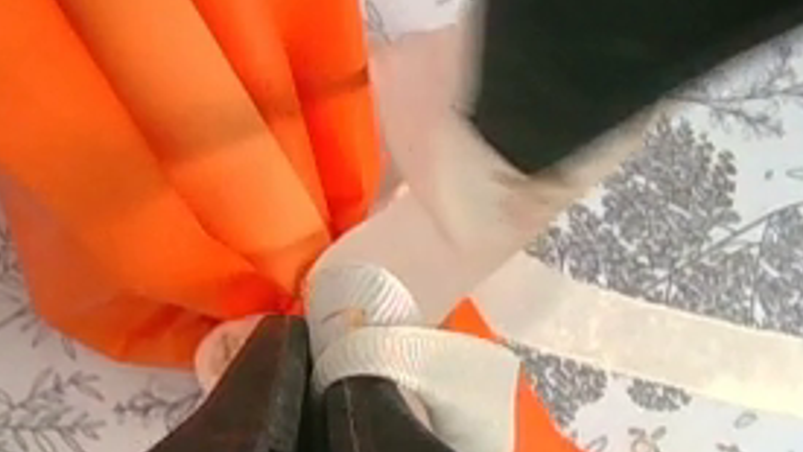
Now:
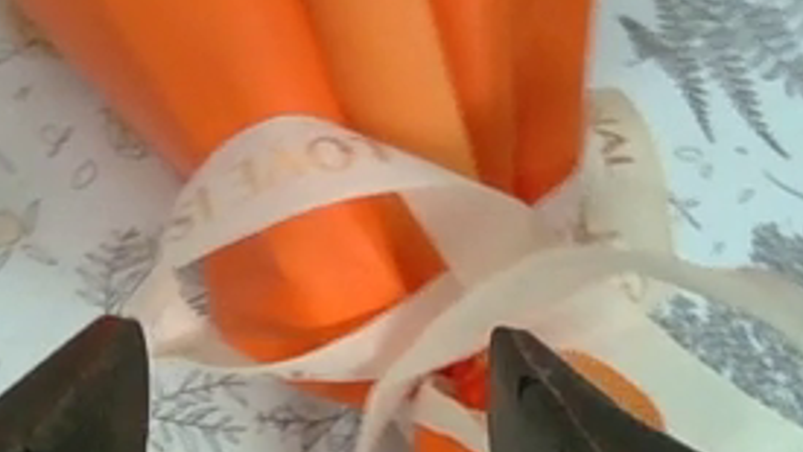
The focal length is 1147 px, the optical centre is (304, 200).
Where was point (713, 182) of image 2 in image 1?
hidden
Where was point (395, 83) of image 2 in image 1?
[143, 20]
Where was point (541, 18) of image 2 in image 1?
out of view
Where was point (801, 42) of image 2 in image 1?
out of view
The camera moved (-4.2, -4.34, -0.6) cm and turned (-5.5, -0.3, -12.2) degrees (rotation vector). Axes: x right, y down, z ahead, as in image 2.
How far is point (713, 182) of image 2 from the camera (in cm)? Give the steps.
Same point in image 1: hidden, so can't triangulate
Estimated depth ≈ 36.3 cm
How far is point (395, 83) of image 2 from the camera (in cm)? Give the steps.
Same point in image 1: (143, 20)
Lens distortion: small
With the camera's turn undone = (143, 20) rotated by (5.5, 0.3, 12.2) degrees = (200, -124)
Shift in y = -124 - 83 = -207 px
Pixels from centre = -124 - 200 = -324 px
Depth = (focal length · move down - pixels from centre · move ahead) / shift = (1147 · (-4.34) - (-324) · (-0.6)) / (-207) = (-4977.98 - 194.4) / (-207) = -5172.38 / (-207) = 25.0 cm
